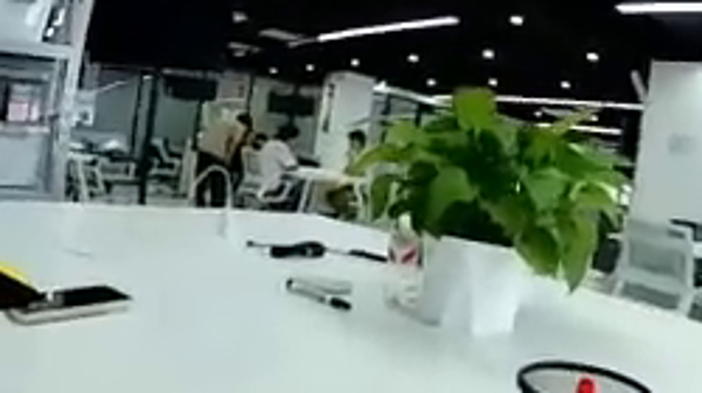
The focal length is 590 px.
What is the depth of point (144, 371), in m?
0.490
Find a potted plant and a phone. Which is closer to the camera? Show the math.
Potted plant: pixel (504, 195), depth ≈ 73.0 cm
Phone: pixel (80, 301), depth ≈ 60.9 cm
Compare the depths: 60.9 < 73.0
Closer: phone
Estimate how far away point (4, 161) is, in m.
1.867
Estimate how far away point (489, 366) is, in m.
0.683
